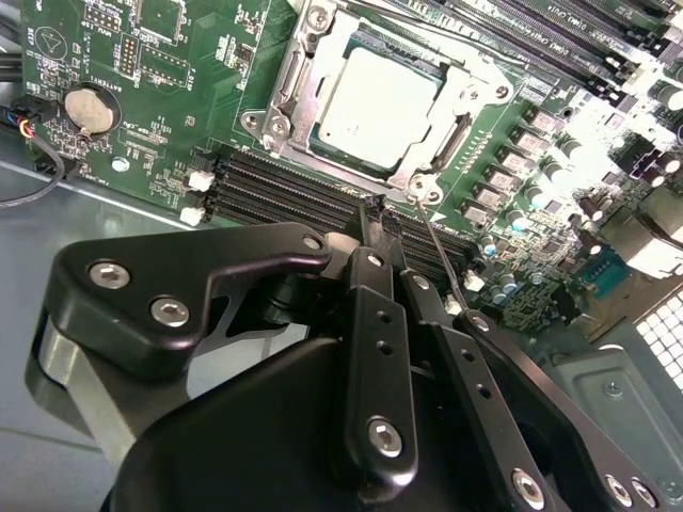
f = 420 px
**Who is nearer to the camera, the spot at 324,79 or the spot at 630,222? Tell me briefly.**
Going with the spot at 324,79.

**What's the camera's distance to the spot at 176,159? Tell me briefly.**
About 20.2 cm from the camera.

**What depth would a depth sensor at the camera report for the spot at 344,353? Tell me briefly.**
About 8.3 cm.

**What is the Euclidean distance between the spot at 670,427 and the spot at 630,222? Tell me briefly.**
Around 9.4 cm, point to point.

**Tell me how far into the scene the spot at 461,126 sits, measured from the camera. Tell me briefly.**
Somewhere near 18.5 cm.

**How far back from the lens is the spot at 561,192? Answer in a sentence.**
It's about 20.8 cm away.

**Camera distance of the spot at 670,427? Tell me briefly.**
Maybe 17.8 cm.

